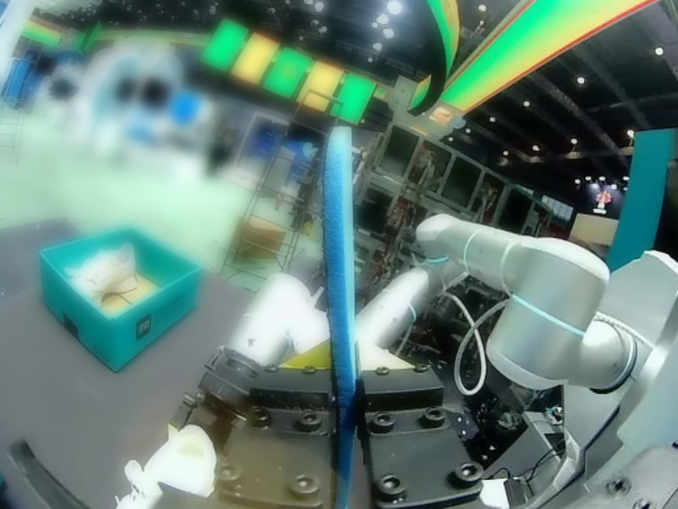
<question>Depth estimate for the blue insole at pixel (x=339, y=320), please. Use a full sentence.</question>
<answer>Looking through the camera, the blue insole at pixel (x=339, y=320) is about 0.09m away.</answer>
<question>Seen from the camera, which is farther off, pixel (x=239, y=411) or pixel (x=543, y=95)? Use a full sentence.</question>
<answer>Depth comparison of pixel (x=239, y=411) and pixel (x=543, y=95): the farther is pixel (x=543, y=95).</answer>
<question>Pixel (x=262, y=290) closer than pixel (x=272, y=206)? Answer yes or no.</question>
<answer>Yes.</answer>
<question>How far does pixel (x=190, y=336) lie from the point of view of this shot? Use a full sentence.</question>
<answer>The distance from the camera to pixel (x=190, y=336) is 0.63m.</answer>
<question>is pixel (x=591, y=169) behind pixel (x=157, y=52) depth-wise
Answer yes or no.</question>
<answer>Yes.</answer>
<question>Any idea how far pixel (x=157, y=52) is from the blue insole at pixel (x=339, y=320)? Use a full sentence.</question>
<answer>Taking depth into account, pixel (x=157, y=52) and the blue insole at pixel (x=339, y=320) are 6.33m apart.</answer>
